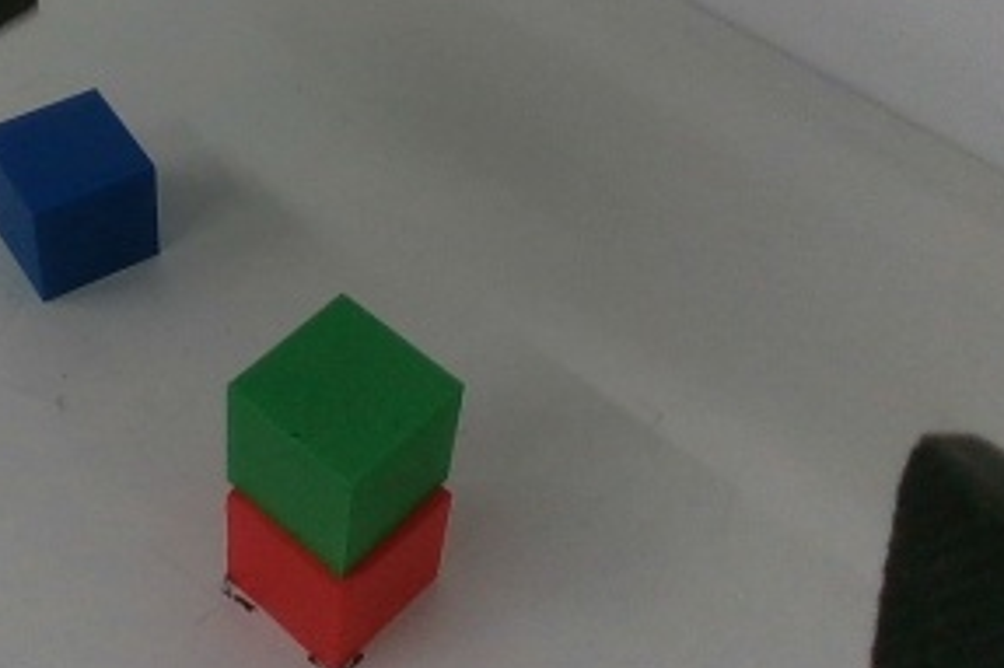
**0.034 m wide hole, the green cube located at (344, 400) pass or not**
no

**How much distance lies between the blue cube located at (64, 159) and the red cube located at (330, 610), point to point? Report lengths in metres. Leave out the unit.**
0.194

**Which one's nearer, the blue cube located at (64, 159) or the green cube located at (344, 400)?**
green cube

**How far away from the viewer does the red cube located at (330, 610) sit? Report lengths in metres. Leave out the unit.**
0.481

